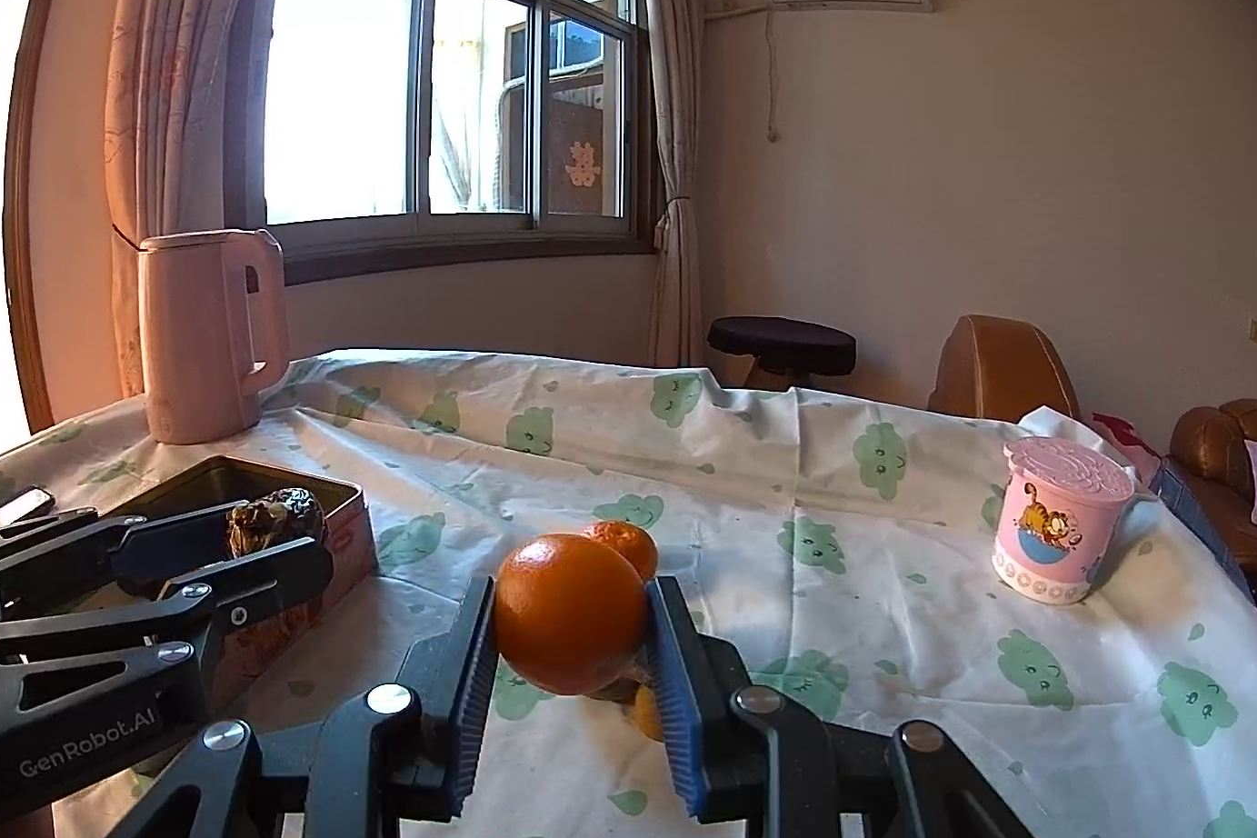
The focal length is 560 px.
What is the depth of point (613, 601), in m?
0.106
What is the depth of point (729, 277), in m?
2.492
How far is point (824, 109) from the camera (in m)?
1.935
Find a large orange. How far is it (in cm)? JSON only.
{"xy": [566, 610], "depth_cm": 10.4}
